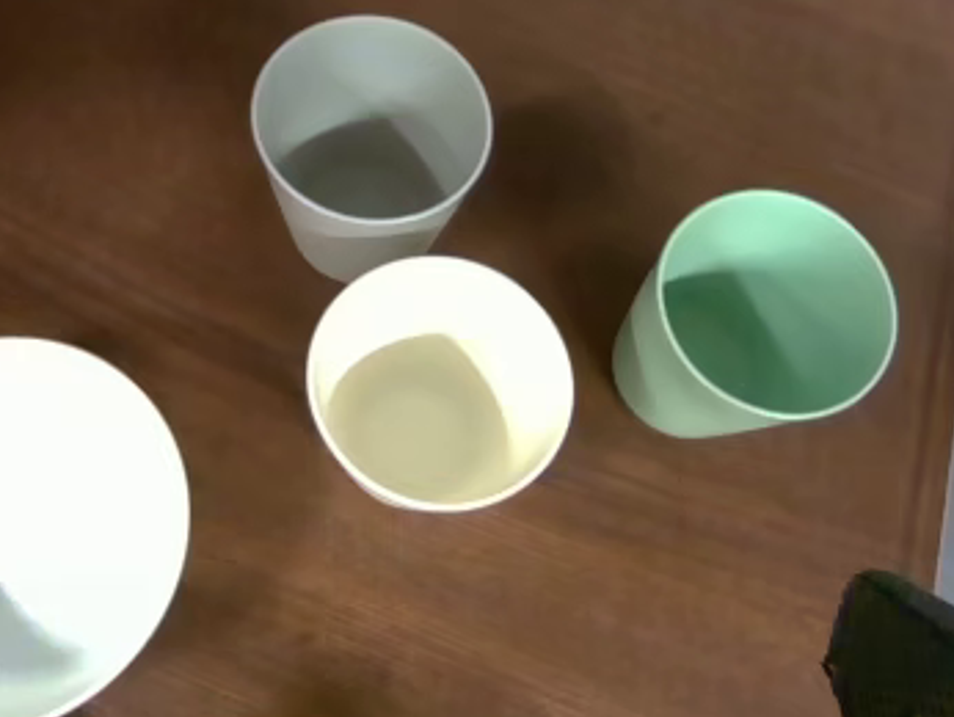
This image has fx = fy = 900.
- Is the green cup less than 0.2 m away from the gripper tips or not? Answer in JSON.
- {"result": false}
